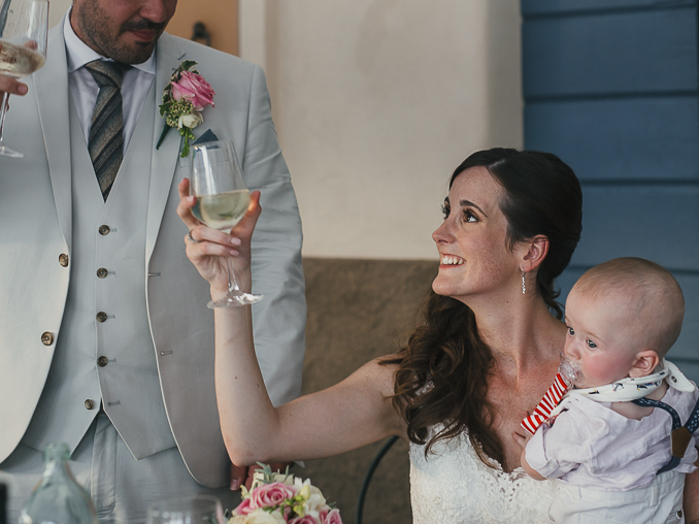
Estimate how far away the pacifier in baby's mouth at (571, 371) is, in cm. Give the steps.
Opposite edges: (559, 353), (582, 382)
Real size ≈ 7.3 cm
Size in the image = √((582 − 559)² + (382 − 353)²) = 37 px
Focal length ≈ 860 px
Depth = focal length × real size / size in the image = 860 × 7.3 / 37 = 169.7 cm
